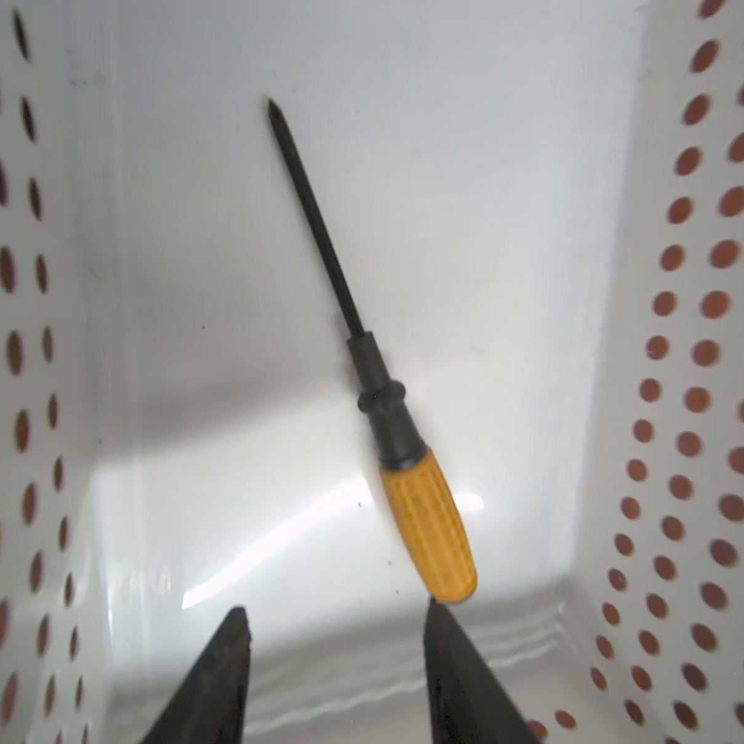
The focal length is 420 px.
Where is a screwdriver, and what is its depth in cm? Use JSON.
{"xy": [426, 515], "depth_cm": 14.0}
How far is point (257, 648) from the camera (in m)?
0.152
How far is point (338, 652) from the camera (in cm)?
16.4
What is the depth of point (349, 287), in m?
0.139
